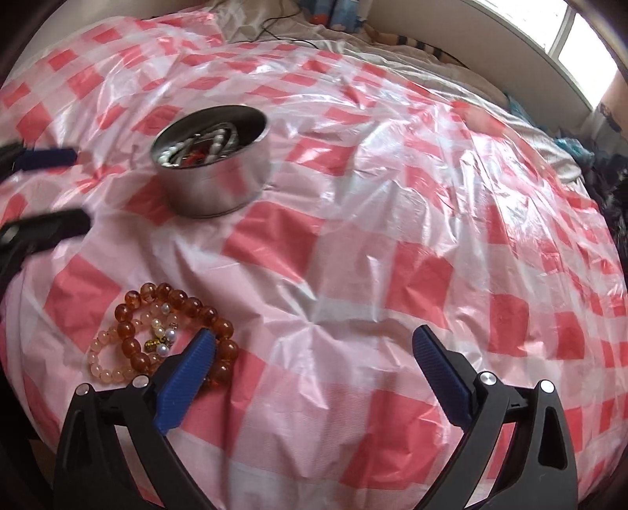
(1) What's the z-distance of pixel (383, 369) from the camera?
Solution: 4in
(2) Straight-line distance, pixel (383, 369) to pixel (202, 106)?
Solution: 12in
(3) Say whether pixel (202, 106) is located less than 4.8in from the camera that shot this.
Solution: nope
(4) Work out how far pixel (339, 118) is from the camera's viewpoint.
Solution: 10in
